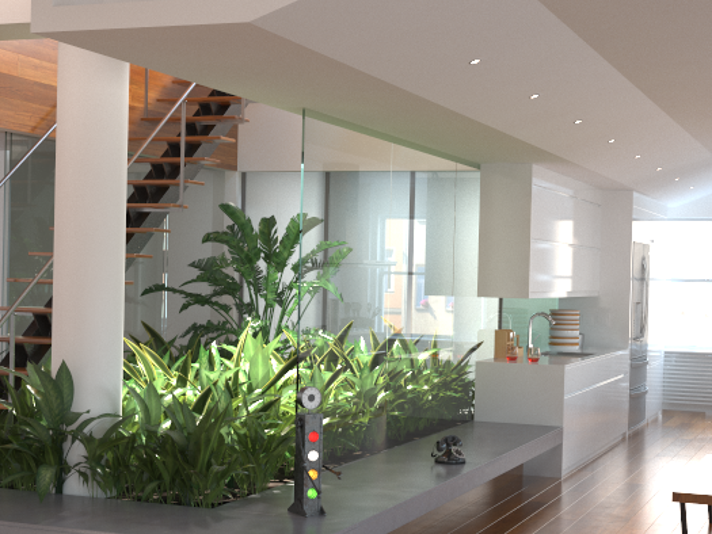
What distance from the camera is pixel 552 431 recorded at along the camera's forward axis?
825 cm

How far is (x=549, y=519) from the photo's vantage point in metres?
7.04

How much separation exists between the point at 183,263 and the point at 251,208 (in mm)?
886

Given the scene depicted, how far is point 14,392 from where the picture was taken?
597cm

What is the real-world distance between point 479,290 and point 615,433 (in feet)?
7.86

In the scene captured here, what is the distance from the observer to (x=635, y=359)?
36.3 ft

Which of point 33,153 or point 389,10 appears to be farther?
point 33,153

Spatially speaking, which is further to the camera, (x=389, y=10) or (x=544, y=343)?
(x=544, y=343)

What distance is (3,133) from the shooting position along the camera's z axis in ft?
28.3

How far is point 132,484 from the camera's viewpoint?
615 cm

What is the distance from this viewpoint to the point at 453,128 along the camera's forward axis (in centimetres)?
677

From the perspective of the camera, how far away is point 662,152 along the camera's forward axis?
9187 mm

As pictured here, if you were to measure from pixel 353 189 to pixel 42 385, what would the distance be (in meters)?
2.03

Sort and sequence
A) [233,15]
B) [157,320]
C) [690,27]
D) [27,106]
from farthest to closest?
[157,320], [27,106], [690,27], [233,15]

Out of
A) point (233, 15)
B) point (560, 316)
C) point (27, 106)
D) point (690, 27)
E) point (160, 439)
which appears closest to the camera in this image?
point (233, 15)

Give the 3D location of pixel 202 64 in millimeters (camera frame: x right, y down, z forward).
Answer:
(-618, -823, 4973)

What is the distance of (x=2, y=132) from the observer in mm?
7915

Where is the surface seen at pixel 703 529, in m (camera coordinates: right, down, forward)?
(2.01, 1.52, 6.81)

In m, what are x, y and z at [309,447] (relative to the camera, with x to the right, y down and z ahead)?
(-0.20, 0.79, 5.27)

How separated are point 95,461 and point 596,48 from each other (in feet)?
9.92

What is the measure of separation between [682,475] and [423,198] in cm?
297

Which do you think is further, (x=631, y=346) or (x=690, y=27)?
(x=631, y=346)

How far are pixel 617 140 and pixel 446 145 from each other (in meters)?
1.29
